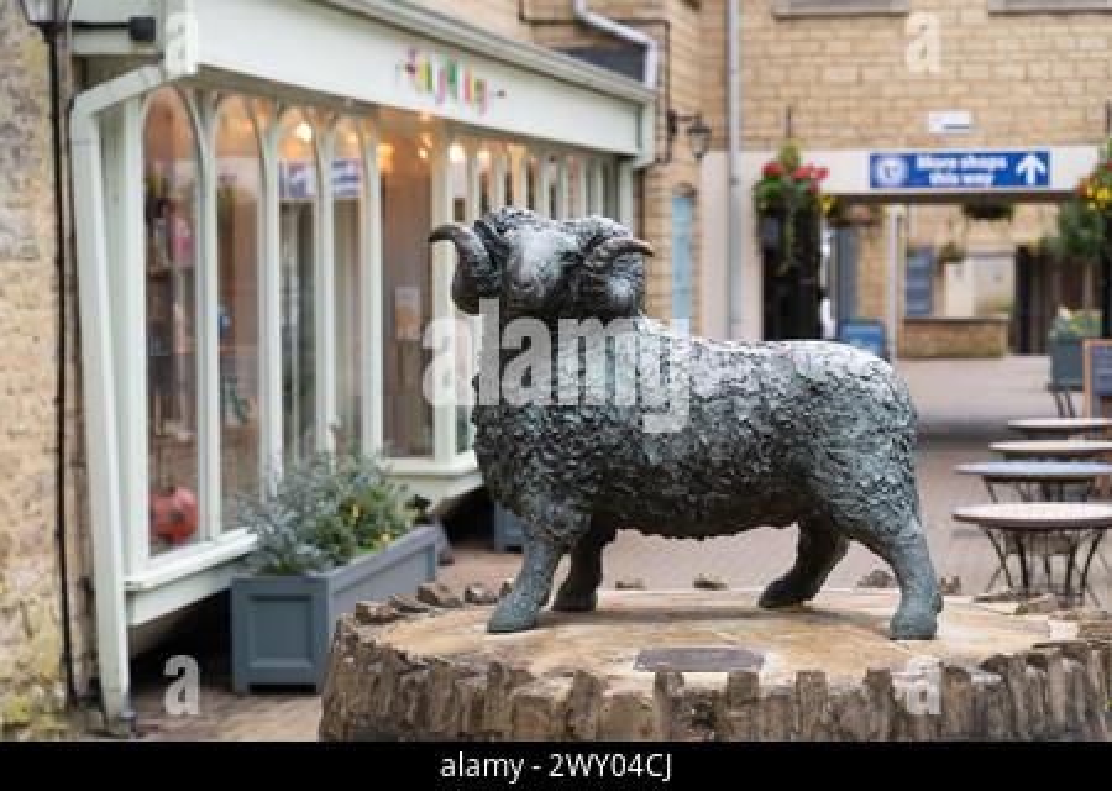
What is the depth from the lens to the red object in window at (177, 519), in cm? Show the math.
Edges: (173, 487), (173, 545)
True span across the view ≈ 26.1 cm
Span in the image = 545 - 487 = 58 px
Focal length ≈ 2320 px
Distance = focal length * true span / span in the image = 2320 * 26.1 / 58 = 1044.0 cm
